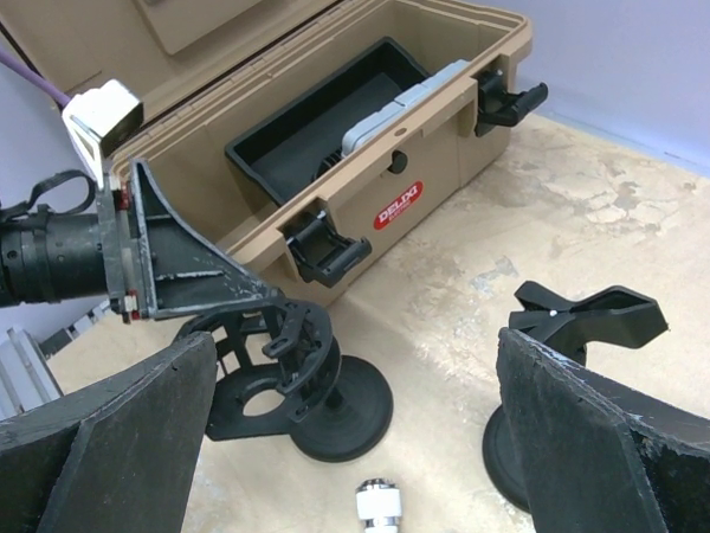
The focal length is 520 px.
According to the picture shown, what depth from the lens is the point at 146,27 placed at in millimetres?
561

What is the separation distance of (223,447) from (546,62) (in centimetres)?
63.8

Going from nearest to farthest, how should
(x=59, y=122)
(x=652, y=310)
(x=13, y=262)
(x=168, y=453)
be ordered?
1. (x=168, y=453)
2. (x=652, y=310)
3. (x=13, y=262)
4. (x=59, y=122)

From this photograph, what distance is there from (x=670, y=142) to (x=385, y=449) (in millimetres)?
513

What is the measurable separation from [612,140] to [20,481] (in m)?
0.737

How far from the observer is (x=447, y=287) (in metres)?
0.579

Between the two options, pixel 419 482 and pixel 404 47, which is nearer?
pixel 419 482

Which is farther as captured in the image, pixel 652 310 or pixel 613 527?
pixel 652 310

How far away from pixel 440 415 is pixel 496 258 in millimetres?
199

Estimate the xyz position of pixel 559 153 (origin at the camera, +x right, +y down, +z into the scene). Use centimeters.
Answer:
(26.8, -14.8, 67.3)

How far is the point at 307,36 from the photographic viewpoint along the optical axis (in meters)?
0.643

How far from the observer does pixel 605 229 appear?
1.913 ft

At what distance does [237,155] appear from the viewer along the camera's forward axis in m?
0.607

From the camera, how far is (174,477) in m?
0.116

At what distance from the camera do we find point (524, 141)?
0.700 metres

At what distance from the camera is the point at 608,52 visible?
0.630m

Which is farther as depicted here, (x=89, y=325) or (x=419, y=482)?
(x=89, y=325)

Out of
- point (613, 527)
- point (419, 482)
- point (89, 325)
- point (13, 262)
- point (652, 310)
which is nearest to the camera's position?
point (613, 527)

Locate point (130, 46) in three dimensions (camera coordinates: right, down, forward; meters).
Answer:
(-0.243, -0.238, 0.560)

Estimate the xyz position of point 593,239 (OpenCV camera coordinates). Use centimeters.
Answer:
(26.9, -3.0, 57.7)

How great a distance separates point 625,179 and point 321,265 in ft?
1.334

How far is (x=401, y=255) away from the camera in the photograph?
62.3 cm

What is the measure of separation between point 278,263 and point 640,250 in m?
0.390
